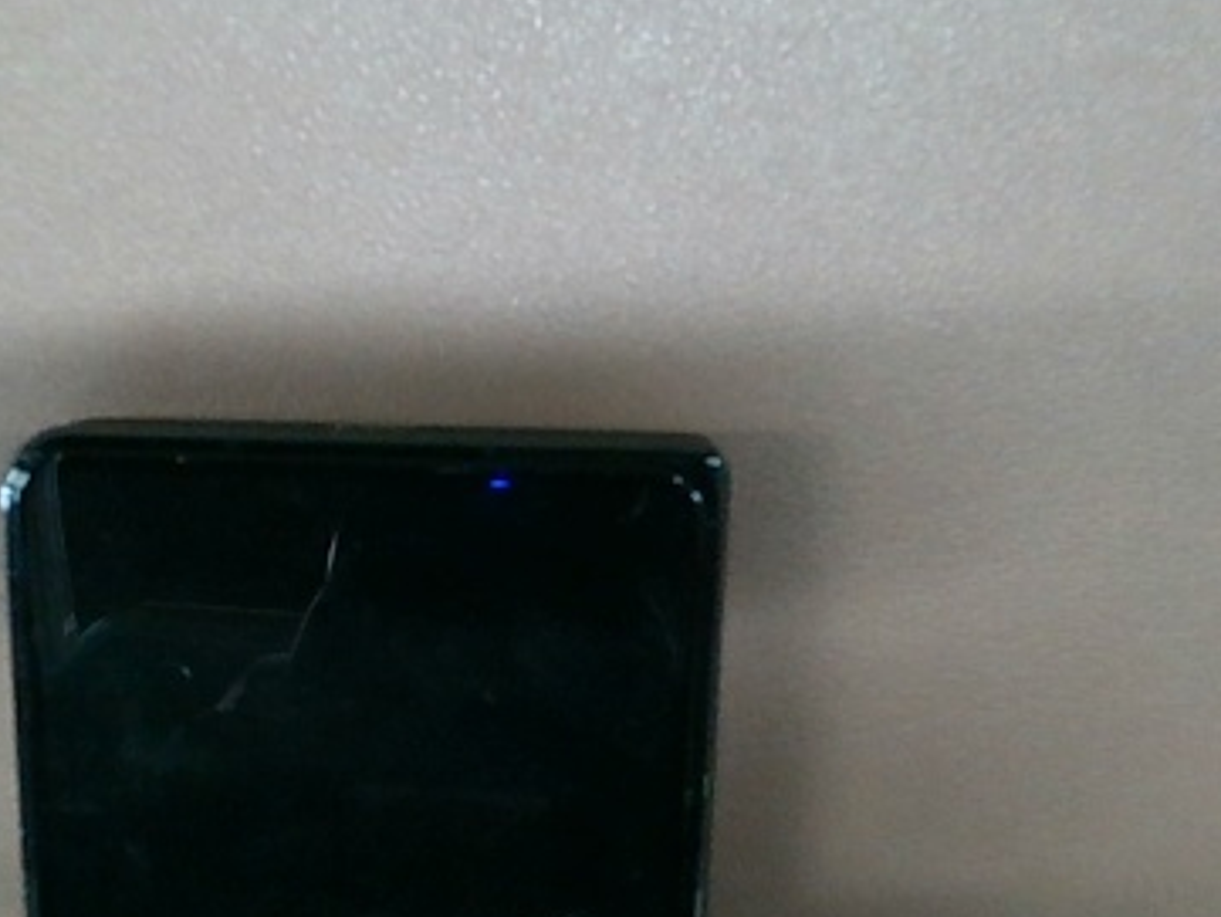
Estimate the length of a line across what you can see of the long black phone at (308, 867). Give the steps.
True size ~ 6.7 cm
Opposite edges: (25, 867), (705, 867)
Size in the image = 705 - 25 = 680 px
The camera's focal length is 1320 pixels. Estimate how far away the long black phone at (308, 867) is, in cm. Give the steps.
Depth = focal length * true size / size in the image = 1320 * 6.7 / 680 = 13.0 cm
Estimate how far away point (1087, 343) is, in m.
0.132
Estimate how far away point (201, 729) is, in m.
0.126
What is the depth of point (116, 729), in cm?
12.6
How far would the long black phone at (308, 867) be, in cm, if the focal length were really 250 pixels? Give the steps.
Depth = focal length * true size / size in the image = 250 * 6.7 / 680 = 2.5 cm
